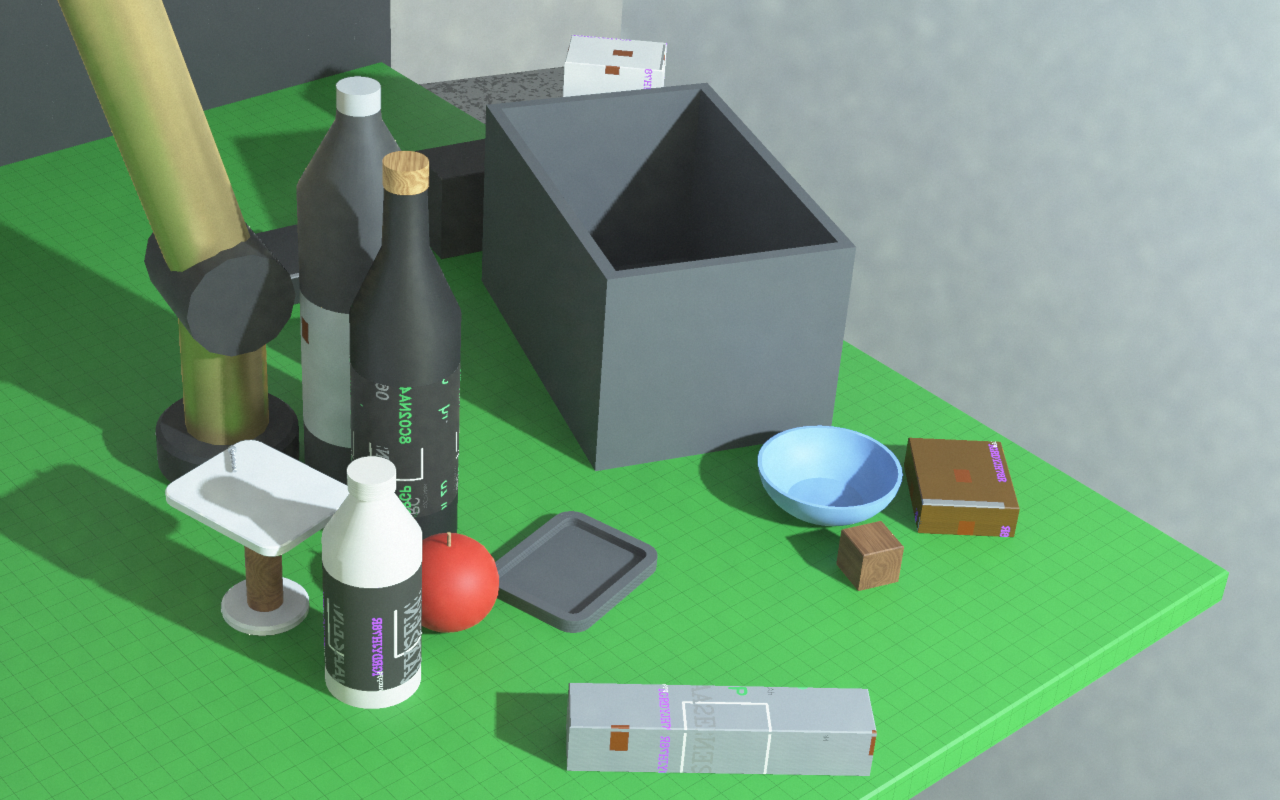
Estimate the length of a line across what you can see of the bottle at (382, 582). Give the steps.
Real size ≈ 6.2 cm
Endpoints: (323, 582), (421, 582)
Apparent size = 421 - 323 = 98 px
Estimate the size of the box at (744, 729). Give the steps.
Real size ≈ 19.6 cm
Endpoints: (566, 726), (876, 732)
Apparent size = √((876 - 566)² + (732 - 726)²) = 310 px
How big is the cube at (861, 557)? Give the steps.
Real size ≈ 5.1 cm
Endpoints: (836, 563), (903, 548)
Apparent size = √((903 - 836)² + (563 - 548)²) = 69 px
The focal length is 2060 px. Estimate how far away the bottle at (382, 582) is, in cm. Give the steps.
Depth = focal length × real size / apparent size = 2060 × 6.2 / 98 = 130.3 cm
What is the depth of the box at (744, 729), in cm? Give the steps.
Depth = focal length × real size / apparent size = 2060 × 19.6 / 310 = 130.2 cm
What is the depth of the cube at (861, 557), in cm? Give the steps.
Depth = focal length × real size / apparent size = 2060 × 5.1 / 69 = 152.3 cm
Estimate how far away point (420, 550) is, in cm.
130.6
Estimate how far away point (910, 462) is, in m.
1.587
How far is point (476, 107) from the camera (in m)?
4.158
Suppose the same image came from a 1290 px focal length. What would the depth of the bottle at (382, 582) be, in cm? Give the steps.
Depth = focal length × real size / apparent size = 1290 × 6.2 / 98 = 81.6 cm
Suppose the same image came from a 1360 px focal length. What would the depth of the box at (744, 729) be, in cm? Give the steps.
Depth = focal length × real size / apparent size = 1360 × 19.6 / 310 = 86.0 cm
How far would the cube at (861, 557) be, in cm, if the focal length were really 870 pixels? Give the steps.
Depth = focal length × real size / apparent size = 870 × 5.1 / 69 = 64.3 cm
